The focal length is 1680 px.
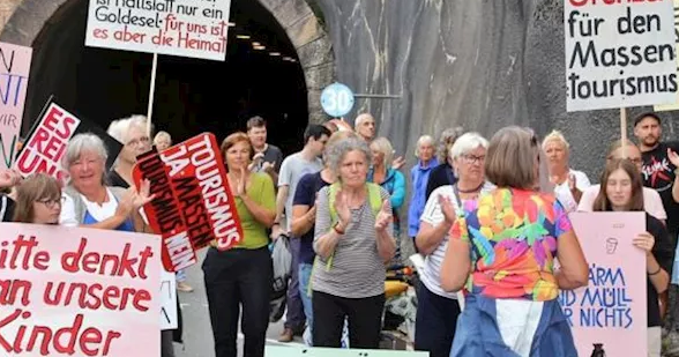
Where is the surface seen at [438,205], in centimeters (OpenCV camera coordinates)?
(50, 14, 860)

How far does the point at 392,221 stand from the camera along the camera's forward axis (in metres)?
9.61

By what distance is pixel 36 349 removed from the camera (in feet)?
25.4

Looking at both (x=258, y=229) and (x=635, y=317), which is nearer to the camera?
(x=635, y=317)

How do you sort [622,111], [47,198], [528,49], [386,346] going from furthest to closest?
1. [528,49]
2. [386,346]
3. [622,111]
4. [47,198]

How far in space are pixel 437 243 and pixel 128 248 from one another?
146 centimetres

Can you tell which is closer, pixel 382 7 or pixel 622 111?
pixel 622 111

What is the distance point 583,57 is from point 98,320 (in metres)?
3.60

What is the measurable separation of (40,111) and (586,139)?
19.3 m

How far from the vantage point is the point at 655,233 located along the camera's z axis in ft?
28.0

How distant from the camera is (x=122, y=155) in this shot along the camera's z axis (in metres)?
10.00

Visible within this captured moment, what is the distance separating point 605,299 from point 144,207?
8.74 ft

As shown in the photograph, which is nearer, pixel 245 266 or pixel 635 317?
pixel 635 317

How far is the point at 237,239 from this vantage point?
10720mm

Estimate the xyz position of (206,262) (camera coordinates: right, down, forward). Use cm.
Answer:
(-88, 55, 1113)

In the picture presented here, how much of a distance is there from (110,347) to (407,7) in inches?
605

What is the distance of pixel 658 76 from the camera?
32.5 feet

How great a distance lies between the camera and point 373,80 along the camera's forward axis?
24810 mm

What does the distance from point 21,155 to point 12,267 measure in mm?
3667

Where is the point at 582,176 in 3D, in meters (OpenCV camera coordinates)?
(1.43, -0.01, 9.91)

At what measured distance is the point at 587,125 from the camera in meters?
15.2

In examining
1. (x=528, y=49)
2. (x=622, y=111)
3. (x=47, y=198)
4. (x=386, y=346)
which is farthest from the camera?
(x=528, y=49)

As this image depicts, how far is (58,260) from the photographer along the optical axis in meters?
7.87
